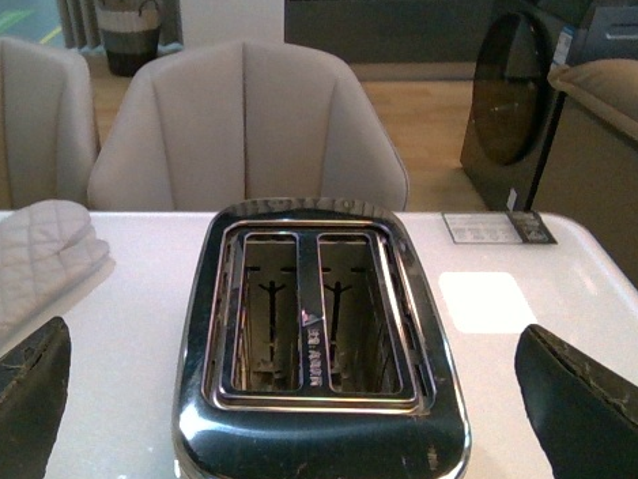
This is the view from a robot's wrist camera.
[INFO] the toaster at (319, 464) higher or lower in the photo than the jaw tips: lower
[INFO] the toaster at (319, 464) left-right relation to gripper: right
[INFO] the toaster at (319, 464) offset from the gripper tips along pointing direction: 82 mm
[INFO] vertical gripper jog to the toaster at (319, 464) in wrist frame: down: 153 mm
